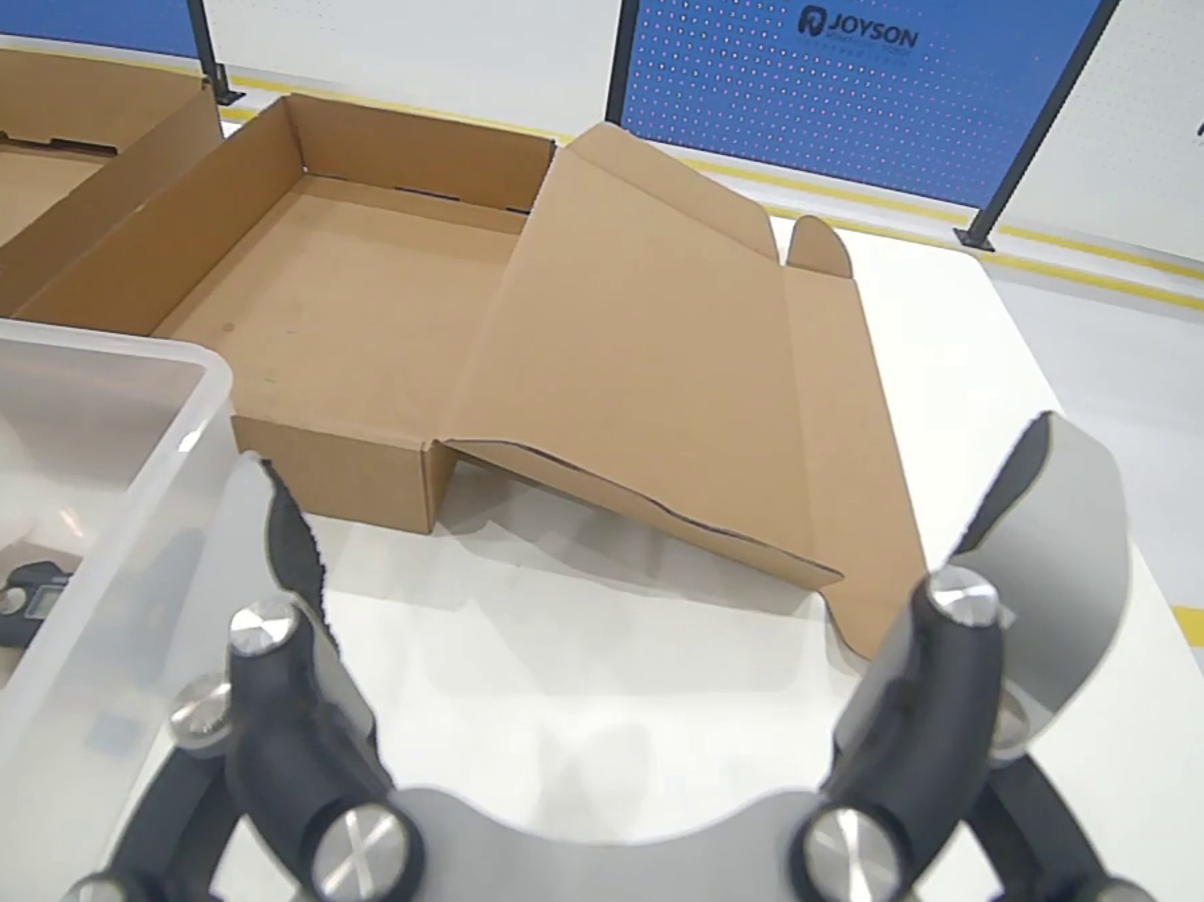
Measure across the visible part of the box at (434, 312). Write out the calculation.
Actual size ≈ 47.8 cm
Opposite edges: (113, 230), (890, 429)
Size in pixels = sqrt((890 - 113)^2 + (429 - 230)^2) = 802 px
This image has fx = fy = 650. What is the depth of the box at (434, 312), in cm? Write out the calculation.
Depth = focal length * actual size / size in pixels = 650 * 47.8 / 802 = 38.7 cm
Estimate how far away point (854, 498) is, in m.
0.373
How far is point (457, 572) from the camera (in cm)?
30.8
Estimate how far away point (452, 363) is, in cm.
40.0
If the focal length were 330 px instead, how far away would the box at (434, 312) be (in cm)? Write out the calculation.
Depth = focal length * actual size / size in pixels = 330 * 47.8 / 802 = 19.7 cm
